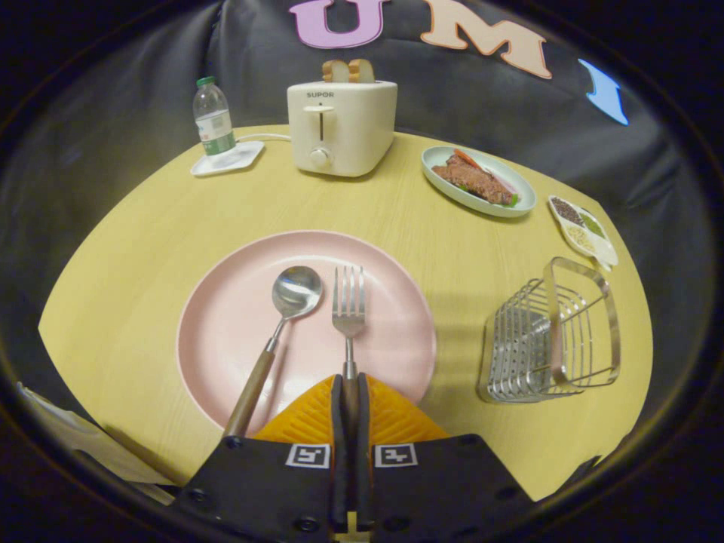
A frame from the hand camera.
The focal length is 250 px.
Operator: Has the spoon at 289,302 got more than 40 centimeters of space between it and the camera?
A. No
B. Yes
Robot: A. No
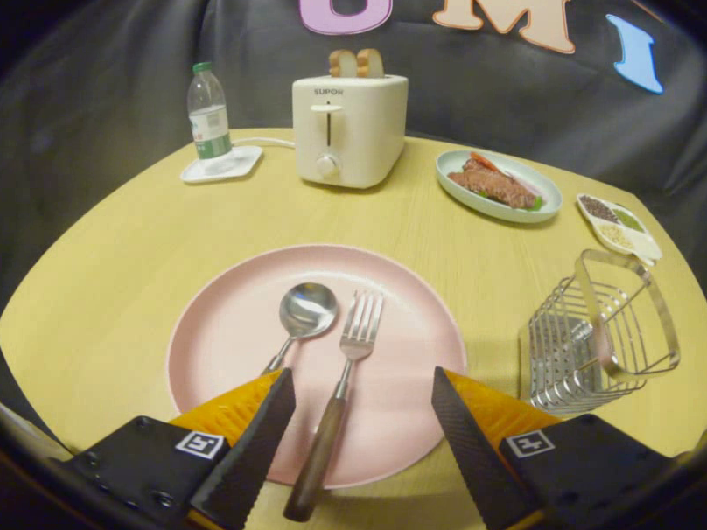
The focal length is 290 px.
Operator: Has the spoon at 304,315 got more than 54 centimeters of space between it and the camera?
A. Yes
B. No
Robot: B. No
